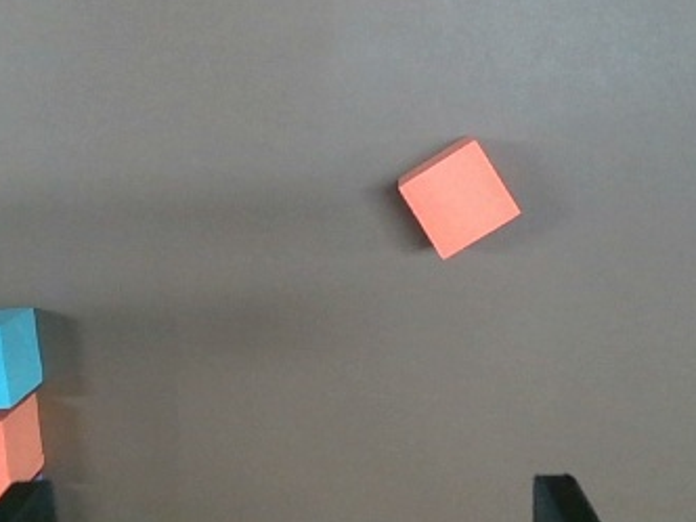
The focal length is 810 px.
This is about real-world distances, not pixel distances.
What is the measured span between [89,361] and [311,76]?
0.28 m

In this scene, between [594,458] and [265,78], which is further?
[594,458]

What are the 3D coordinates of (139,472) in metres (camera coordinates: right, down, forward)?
(-0.167, 0.169, 0.665)

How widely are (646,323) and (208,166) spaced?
0.35m

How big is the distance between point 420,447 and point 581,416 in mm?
127

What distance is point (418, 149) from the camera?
60.2 cm

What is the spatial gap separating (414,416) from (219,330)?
166 millimetres

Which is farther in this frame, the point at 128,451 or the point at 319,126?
the point at 128,451

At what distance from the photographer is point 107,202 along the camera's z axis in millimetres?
623

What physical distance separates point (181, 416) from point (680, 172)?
0.43m

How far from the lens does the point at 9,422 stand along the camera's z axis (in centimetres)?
61.3

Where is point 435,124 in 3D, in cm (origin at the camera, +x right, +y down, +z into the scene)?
(6.5, -10.2, 59.8)

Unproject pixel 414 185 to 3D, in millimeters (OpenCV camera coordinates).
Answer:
(45, -52, 550)

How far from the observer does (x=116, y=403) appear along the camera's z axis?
0.65m

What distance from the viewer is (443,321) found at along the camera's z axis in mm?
627

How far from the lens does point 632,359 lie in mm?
626

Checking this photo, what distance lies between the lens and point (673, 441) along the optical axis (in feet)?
2.09

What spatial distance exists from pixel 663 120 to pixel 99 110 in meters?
0.42

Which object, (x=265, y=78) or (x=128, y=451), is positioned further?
(x=128, y=451)

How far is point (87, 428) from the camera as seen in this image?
2.165 feet

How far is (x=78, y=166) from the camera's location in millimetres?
618
